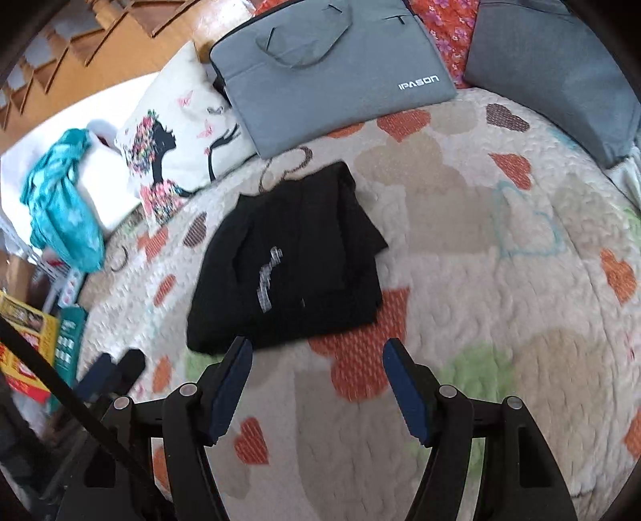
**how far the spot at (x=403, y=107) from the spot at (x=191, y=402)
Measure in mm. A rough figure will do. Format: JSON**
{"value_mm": 436}

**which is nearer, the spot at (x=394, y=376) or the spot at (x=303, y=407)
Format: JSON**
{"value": "spot at (x=394, y=376)"}

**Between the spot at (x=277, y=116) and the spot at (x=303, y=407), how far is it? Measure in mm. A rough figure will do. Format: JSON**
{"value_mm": 428}

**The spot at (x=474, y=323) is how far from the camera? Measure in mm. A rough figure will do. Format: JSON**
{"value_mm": 151}

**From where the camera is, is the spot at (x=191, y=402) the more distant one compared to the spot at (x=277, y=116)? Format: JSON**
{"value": false}

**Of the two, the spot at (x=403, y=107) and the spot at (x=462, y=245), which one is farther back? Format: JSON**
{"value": "spot at (x=403, y=107)"}

